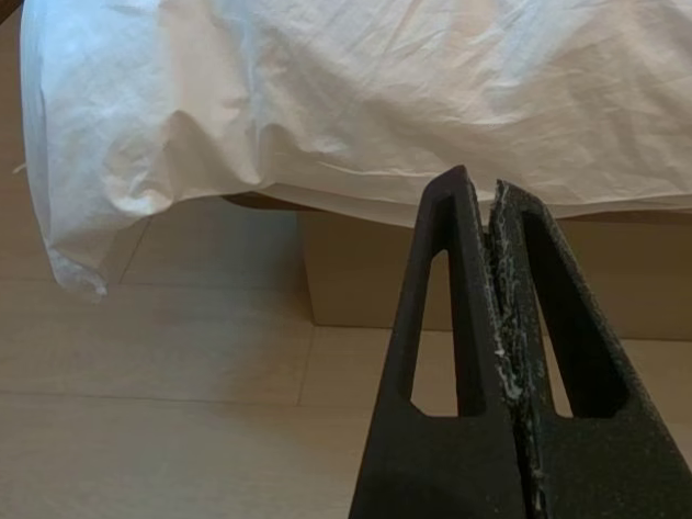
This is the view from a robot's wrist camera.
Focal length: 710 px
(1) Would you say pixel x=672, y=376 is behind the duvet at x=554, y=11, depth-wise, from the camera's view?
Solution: yes
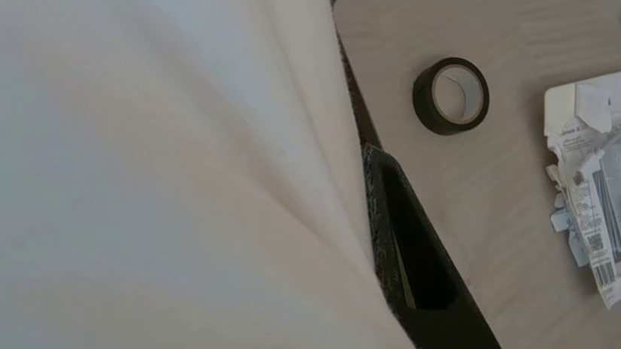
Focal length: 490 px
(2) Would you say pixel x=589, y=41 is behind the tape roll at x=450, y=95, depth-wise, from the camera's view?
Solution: yes
